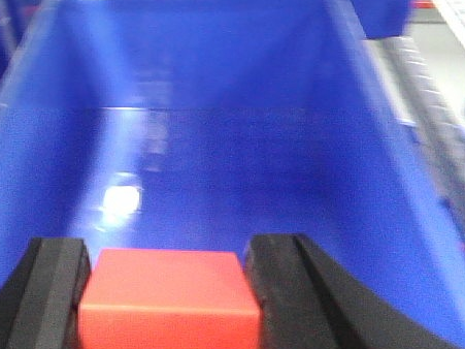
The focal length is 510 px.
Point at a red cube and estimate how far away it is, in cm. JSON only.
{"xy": [170, 324], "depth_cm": 9.0}
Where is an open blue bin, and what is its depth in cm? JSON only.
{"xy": [196, 56], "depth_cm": 60.4}
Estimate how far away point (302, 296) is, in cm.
8.9
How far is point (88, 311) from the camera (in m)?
0.09
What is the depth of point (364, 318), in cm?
7.7
